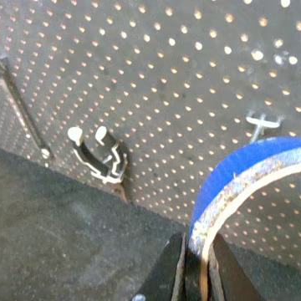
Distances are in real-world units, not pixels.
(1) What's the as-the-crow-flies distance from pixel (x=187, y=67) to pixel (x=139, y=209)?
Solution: approximately 24.8 centimetres
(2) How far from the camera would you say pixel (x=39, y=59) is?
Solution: approximately 37.3 centimetres
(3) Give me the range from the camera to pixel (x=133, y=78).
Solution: approximately 30.8 centimetres
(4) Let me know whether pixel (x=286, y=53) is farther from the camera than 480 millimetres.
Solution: no
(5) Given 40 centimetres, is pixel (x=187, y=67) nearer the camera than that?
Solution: yes
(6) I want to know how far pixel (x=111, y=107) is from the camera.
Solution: approximately 36.3 centimetres
